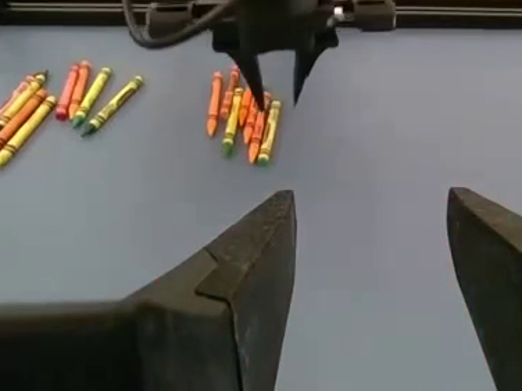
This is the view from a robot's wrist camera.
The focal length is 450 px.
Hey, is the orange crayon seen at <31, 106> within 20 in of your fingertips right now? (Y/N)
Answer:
Y
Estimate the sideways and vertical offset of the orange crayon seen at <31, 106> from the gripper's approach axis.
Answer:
left by 11.1 in; down by 2.4 in
